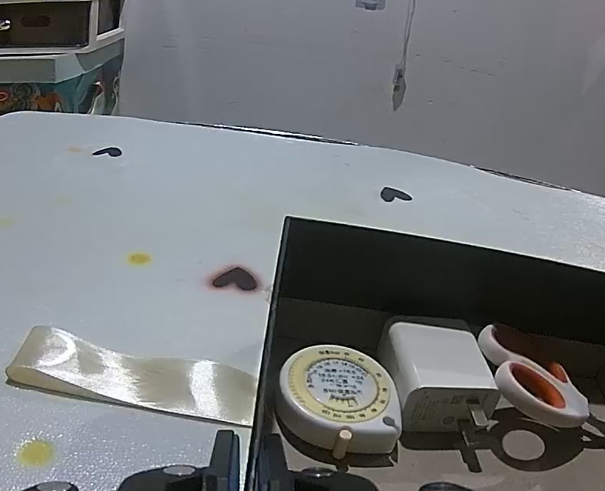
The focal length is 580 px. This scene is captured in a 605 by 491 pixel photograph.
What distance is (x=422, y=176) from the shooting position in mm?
531

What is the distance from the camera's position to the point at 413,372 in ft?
0.78

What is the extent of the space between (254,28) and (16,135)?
658mm

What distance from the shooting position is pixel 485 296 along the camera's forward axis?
0.907 feet

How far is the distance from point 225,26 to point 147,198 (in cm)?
75.3

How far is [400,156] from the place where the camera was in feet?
1.87

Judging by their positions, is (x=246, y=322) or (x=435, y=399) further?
(x=246, y=322)

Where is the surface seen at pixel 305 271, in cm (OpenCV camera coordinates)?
(0.1, 1.2, 27.1)

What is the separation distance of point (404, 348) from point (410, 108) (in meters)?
0.93

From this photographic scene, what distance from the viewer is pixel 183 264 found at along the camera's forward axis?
1.128 ft

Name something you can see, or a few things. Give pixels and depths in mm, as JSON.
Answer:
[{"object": "black open box", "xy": [452, 262], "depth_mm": 270}, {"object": "round tape measure", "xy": [339, 395], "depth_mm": 235}, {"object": "cream ribbon strip", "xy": [137, 378], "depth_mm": 251}, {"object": "white charger", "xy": [441, 383], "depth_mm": 236}]

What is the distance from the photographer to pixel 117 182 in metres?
0.43

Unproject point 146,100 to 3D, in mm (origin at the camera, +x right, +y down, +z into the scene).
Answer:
(-313, -303, 1125)

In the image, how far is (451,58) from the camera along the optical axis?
3.477 ft

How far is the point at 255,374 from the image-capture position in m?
0.27

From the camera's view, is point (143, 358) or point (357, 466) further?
point (143, 358)

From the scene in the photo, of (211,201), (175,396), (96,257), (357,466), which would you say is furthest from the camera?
(211,201)

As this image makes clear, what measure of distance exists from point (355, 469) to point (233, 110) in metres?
0.99
